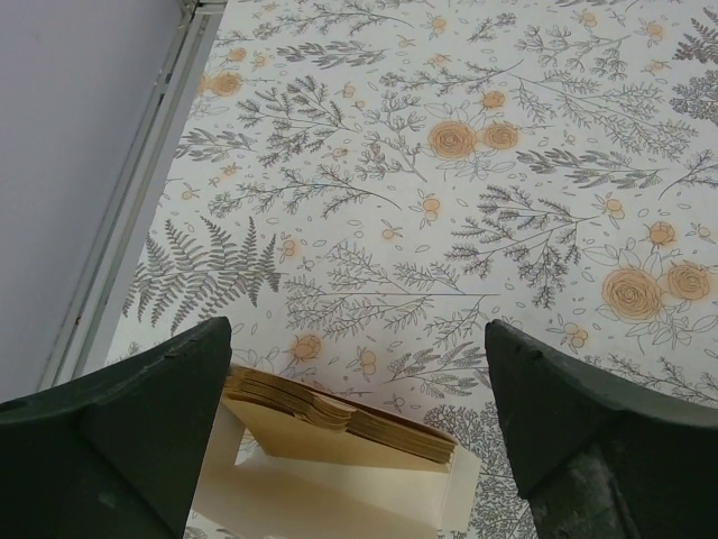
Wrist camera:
The camera is separated from the surface at (92, 137) by 40 centimetres.
The distance from the camera to the surface at (128, 134) is 44 centimetres.
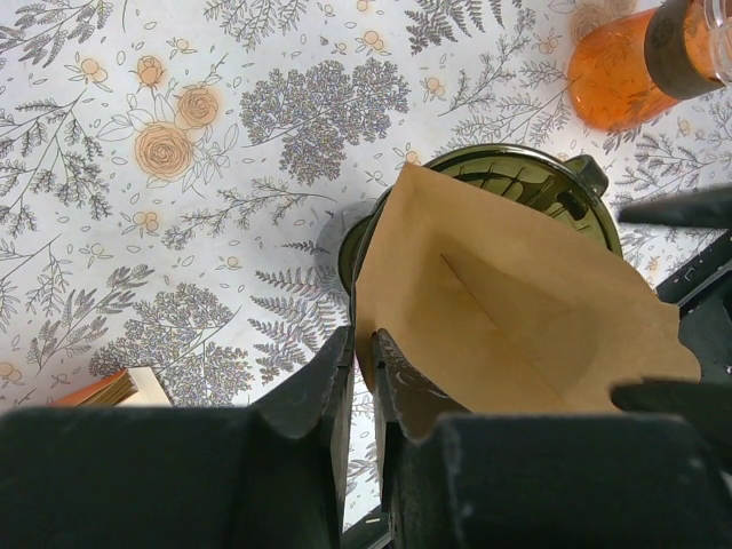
The camera is separated from the surface at (655, 320) by 15 centimetres.
The distance from the camera to the surface at (527, 71) is 37 centimetres.
